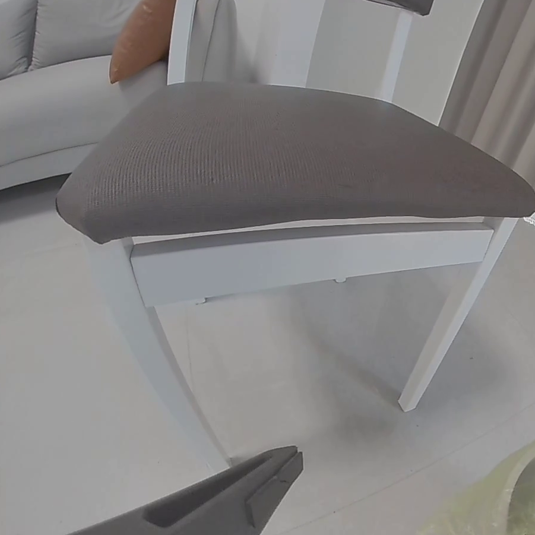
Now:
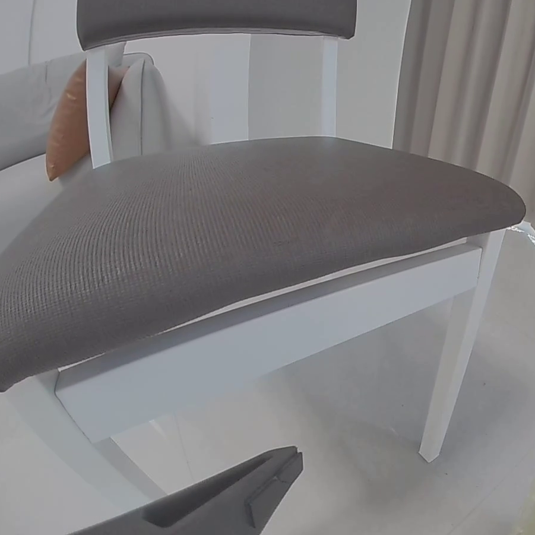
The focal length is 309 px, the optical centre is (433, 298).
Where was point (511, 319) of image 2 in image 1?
[512, 307]
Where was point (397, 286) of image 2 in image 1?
[417, 242]
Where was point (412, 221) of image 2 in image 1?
[441, 193]
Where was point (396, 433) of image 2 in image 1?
[383, 379]
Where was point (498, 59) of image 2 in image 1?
out of view
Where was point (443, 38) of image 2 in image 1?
[516, 24]
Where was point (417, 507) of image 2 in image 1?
[385, 447]
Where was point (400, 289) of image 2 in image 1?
[418, 245]
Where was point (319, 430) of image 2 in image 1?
[315, 361]
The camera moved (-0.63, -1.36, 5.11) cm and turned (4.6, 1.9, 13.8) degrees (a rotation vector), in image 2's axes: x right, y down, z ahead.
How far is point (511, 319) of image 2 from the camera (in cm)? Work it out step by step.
Match in image 1: (512, 307)
Lens distortion: small
With the camera's turn undone = (512, 307) rotated by (-4.6, -1.9, -13.8) degrees = (504, 314)
Shift in x = 504 - 511 = -7 px, too small to triangulate
Estimated depth ≈ 89.5 cm
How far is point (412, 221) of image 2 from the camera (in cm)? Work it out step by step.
Match in image 1: (441, 193)
Lens distortion: small
With the camera's turn undone = (441, 193) rotated by (-4.6, -1.9, -13.8) degrees = (409, 222)
Shift in x = 409 - 412 = -3 px, too small to triangulate
Estimated depth ≈ 19.8 cm
